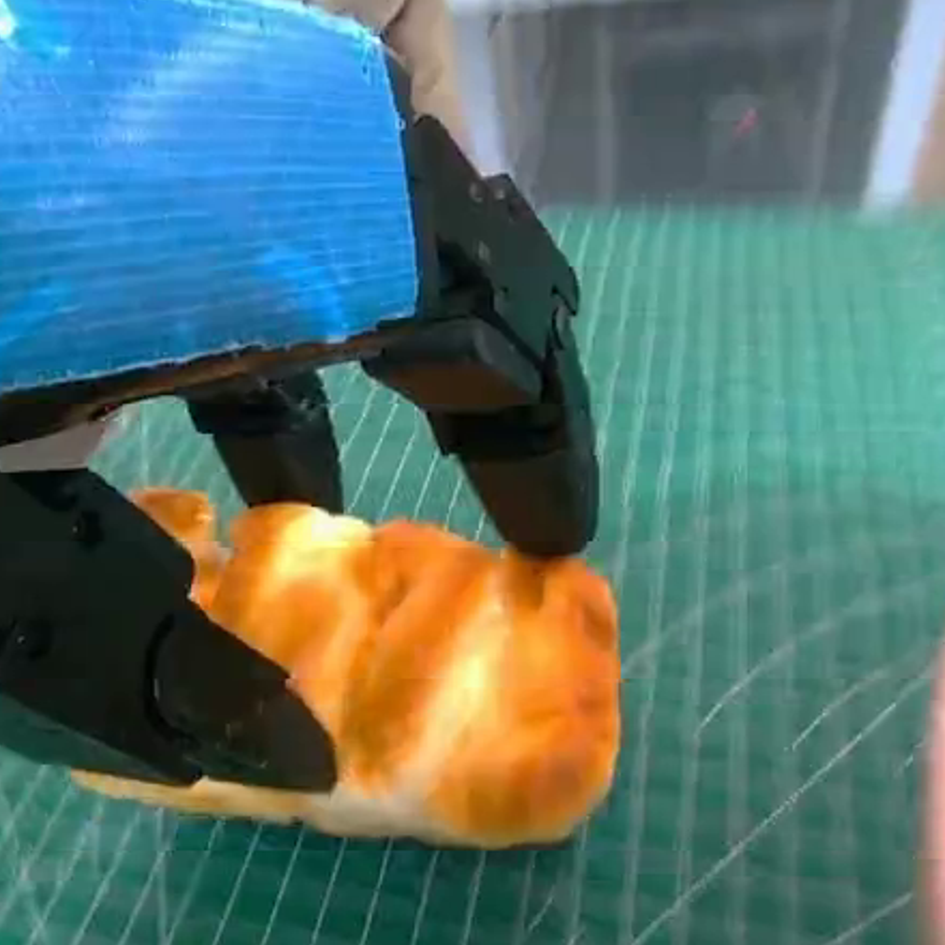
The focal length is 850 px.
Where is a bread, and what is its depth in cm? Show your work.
Pixel: (415, 677)
Opposite edges: (334, 833), (382, 523)
Size in the image = sqrt((382 - 334)**2 + (833 - 523)**2) = 314 px
Physical size ~ 5.8 cm
Distance from the camera = focal length * physical size / size in the image = 850 * 5.8 / 314 = 15.7 cm
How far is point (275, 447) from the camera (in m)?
0.157
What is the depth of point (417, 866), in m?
0.169
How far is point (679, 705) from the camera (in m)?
0.185
